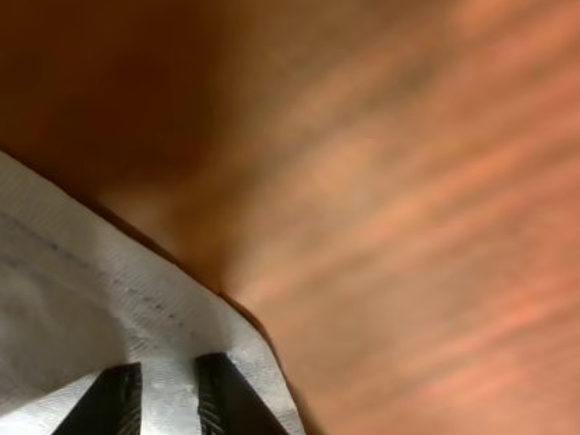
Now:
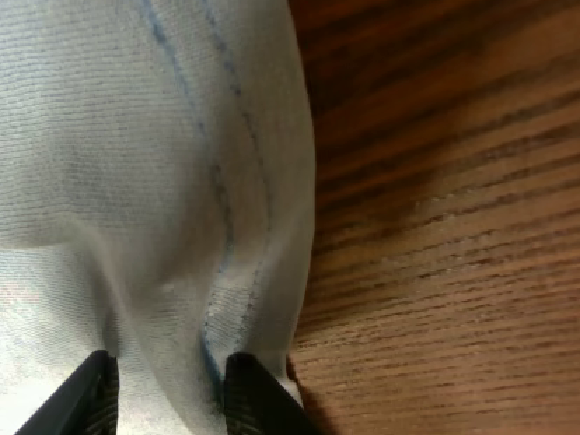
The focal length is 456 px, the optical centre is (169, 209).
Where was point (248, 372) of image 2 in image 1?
on the gripper
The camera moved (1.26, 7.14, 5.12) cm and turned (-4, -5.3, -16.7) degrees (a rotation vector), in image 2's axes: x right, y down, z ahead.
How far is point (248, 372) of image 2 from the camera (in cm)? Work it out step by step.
Same point in image 1: it moves with the camera, so can't triangulate
Depth by eye ≈ 8.1 cm
